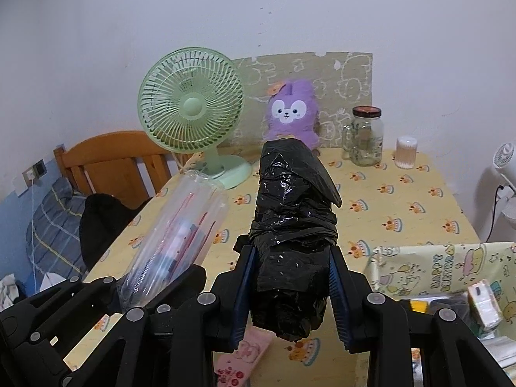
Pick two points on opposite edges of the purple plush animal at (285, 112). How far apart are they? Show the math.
Physical size ≈ 12.9 cm
Edge pixels: (266, 112), (317, 114)
Apparent size = √((317 − 266)² + (114 − 112)²) = 51 px
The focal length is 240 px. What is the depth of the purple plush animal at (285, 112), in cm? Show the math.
Depth = focal length × physical size / apparent size = 240 × 12.9 / 51 = 60.7 cm
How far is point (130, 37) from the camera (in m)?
0.544
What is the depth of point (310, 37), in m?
0.534
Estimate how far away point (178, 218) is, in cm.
13.2
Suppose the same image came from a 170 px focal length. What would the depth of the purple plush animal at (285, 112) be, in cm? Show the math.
Depth = focal length × physical size / apparent size = 170 × 12.9 / 51 = 43.0 cm
